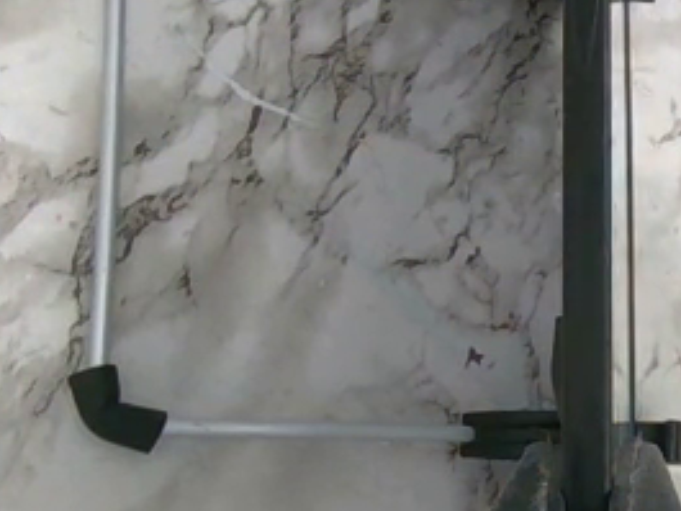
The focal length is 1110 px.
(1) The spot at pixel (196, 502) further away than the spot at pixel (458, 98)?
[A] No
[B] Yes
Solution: A
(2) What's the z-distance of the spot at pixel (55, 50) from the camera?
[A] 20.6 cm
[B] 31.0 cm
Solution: B
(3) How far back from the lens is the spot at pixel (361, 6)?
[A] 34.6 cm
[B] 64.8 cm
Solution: A
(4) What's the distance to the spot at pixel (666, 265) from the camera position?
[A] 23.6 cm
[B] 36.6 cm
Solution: B
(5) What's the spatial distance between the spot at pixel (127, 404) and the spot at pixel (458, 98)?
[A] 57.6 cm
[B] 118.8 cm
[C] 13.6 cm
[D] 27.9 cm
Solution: C
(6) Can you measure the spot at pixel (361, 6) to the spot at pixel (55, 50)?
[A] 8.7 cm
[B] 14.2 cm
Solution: A
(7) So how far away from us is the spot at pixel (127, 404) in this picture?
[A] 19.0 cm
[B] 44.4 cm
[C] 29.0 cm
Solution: C
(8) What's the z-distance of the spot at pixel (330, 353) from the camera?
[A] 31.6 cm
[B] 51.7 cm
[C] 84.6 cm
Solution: A
